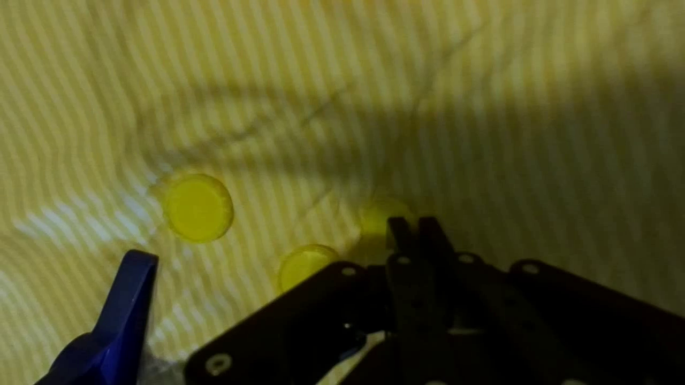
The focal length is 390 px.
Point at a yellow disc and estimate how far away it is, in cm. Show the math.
Position in the image: (198, 205)
Edges: (185, 176), (212, 240)
Size in pixels = sqrt((212 - 185)^2 + (240 - 176)^2) = 69 px
Physical size: about 3.2 cm
Depth = focal length * physical size / size in pixels = 390 * 3.2 / 69 = 18.1 cm
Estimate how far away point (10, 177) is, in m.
0.190
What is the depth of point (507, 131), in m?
0.150
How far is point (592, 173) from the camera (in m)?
0.145
